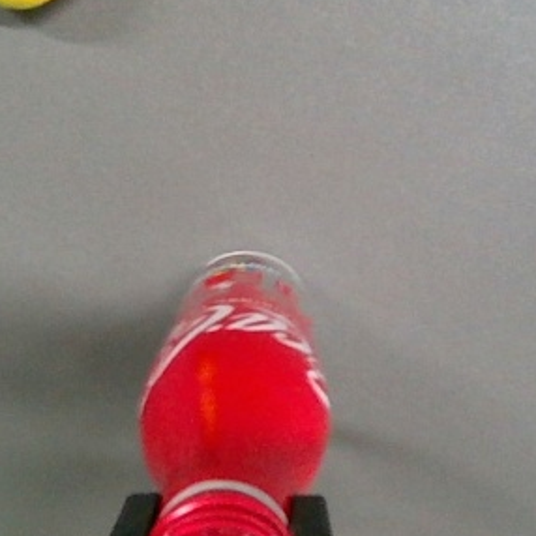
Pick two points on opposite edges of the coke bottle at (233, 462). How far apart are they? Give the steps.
Physical size ≈ 4.0 cm
Endpoints: (147, 462), (319, 462)
Size in pixels = 319 − 147 = 172 px
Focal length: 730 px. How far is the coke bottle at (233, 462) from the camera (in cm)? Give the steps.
Depth = focal length × physical size / size in pixels = 730 × 4.0 / 172 = 17.0 cm
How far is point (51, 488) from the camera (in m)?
0.315
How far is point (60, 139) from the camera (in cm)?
27.9
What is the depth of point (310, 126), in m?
0.281
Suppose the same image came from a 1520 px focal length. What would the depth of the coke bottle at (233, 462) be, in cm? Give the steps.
Depth = focal length × physical size / size in pixels = 1520 × 4.0 / 172 = 35.3 cm
